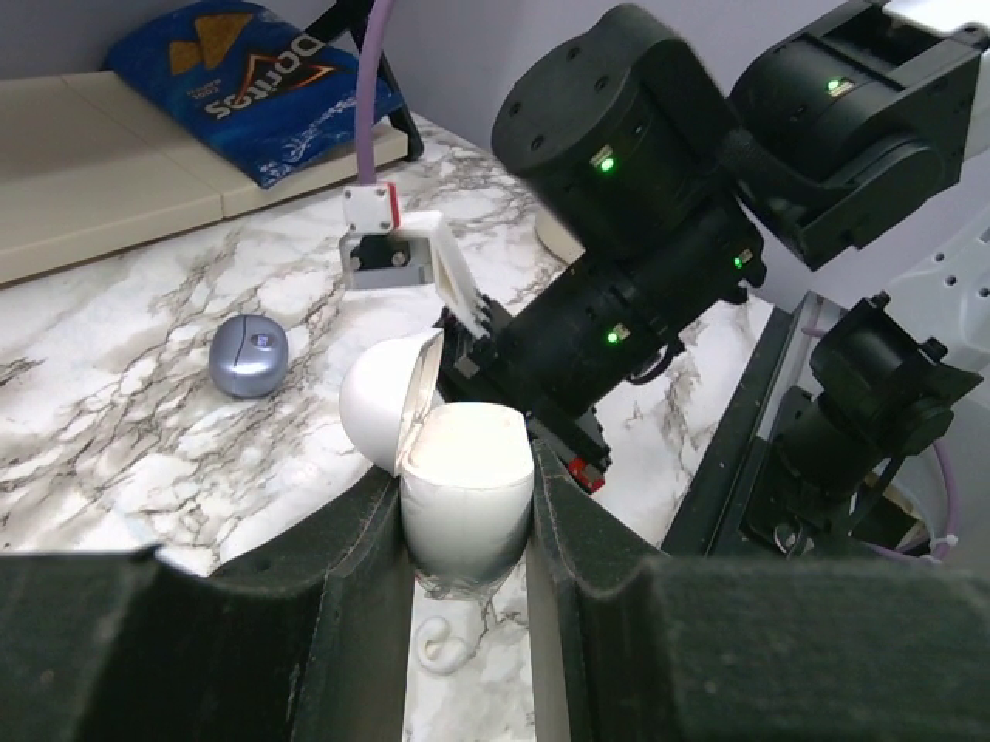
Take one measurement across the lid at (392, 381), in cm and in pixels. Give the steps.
True size ≈ 2.4 cm
Edge pixels: (359, 448), (417, 334)
Size in the image = √((417 - 359)² + (448 - 334)²) = 128 px
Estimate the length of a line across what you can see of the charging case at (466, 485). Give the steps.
True size ≈ 4.6 cm
Edge pixels: (389, 341), (511, 568)
Size in the image = √((511 - 389)² + (568 - 341)²) = 258 px
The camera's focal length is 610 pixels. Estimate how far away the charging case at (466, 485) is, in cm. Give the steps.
Distance = focal length · true size / size in the image = 610 · 4.6 / 258 = 10.9 cm
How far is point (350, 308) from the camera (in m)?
0.482
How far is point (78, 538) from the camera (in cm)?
30.1
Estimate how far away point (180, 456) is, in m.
0.349
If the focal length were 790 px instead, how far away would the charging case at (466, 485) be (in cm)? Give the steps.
Distance = focal length · true size / size in the image = 790 · 4.6 / 258 = 14.1 cm
